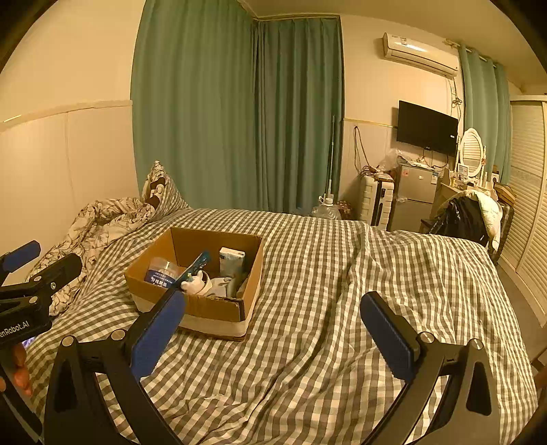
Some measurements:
depth from camera for the surface at (125, 141)
[A] 68.1 cm
[B] 18.6 cm
[C] 35.6 cm
[D] 9.7 cm
-> A
Estimate the distance from the camera to the surface at (168, 208).
[A] 73.6 cm
[B] 46.2 cm
-> A
What's the straight distance from the surface at (238, 150) over to the surface at (389, 261)?
[A] 168.6 cm
[B] 508.4 cm
[C] 292.8 cm
[D] 97.1 cm
-> A
Distance of the surface at (238, 150) from the lens?
[A] 125.5 cm
[B] 88.0 cm
[C] 255.1 cm
[D] 178.9 cm
-> D
distance camera the surface at (302, 259)
[A] 80.6 cm
[B] 134.7 cm
[C] 48.3 cm
-> C
The surface at (159, 98) — depth?
[A] 20.2 cm
[B] 81.8 cm
[C] 164.8 cm
[D] 40.6 cm
-> B
